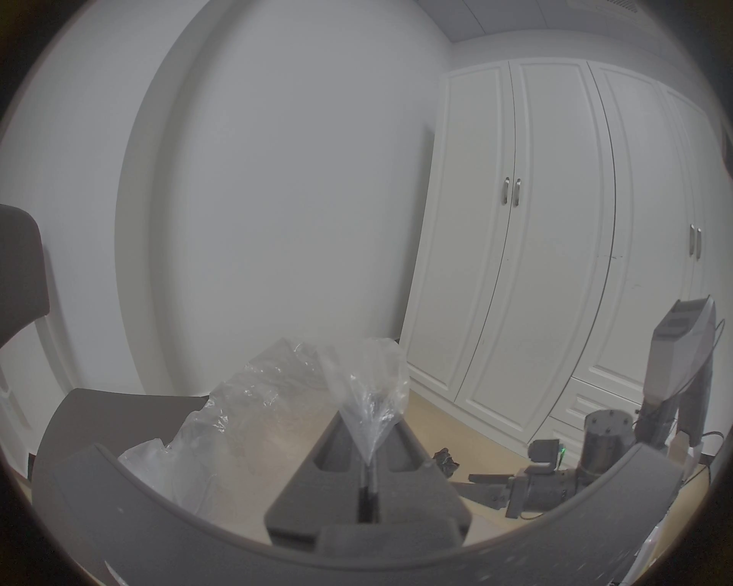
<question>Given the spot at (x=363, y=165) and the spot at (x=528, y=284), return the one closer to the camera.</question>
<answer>the spot at (x=528, y=284)</answer>
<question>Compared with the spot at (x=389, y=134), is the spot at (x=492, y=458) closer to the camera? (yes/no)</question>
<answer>yes</answer>
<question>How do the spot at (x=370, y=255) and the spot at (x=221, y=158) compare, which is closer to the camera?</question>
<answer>the spot at (x=221, y=158)</answer>
